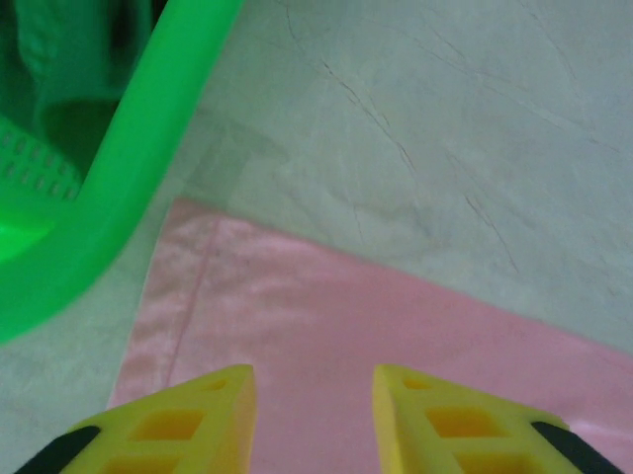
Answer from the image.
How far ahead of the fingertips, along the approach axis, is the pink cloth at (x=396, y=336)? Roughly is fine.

~91 mm

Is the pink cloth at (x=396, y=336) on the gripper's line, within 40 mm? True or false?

false

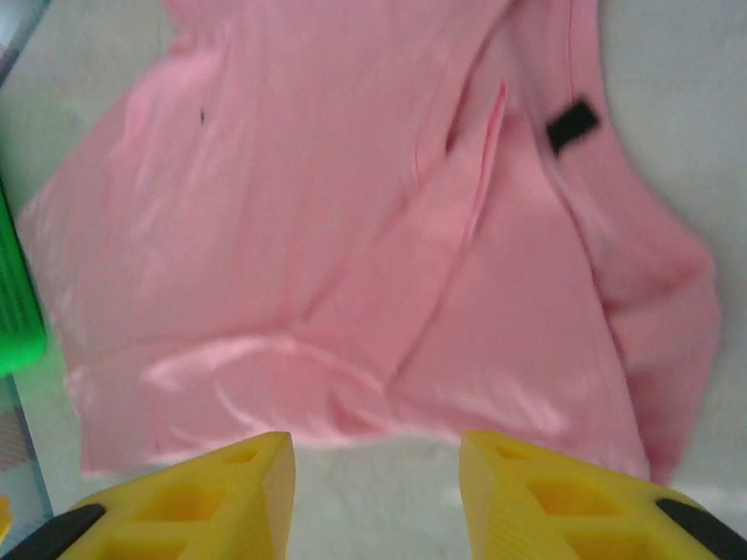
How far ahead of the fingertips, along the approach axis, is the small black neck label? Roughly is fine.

~143 mm

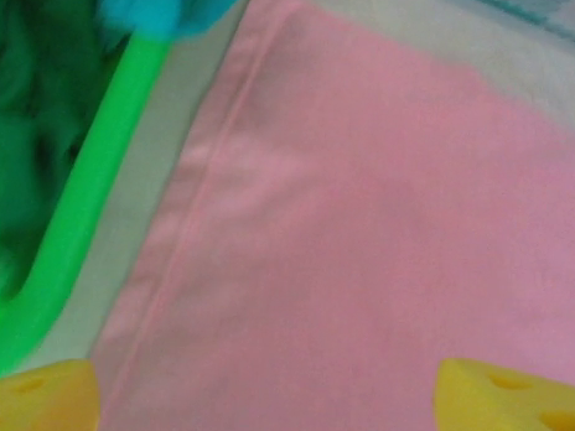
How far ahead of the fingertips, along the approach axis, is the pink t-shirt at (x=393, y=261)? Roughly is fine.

~194 mm

